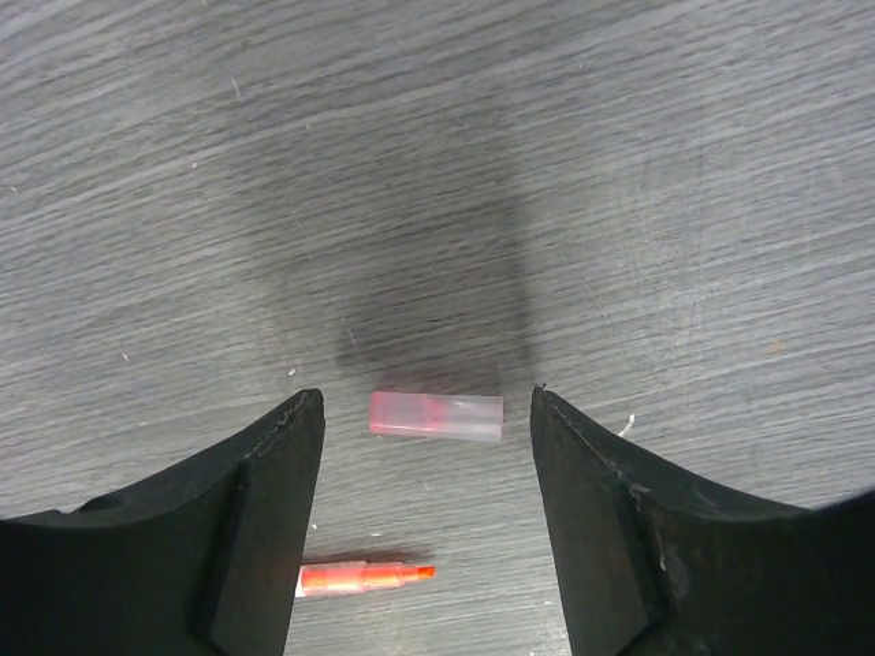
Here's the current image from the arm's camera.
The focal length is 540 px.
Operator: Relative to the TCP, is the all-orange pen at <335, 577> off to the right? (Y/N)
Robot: N
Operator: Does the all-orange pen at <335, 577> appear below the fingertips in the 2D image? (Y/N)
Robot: Y
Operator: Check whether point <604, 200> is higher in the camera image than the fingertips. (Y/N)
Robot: Y
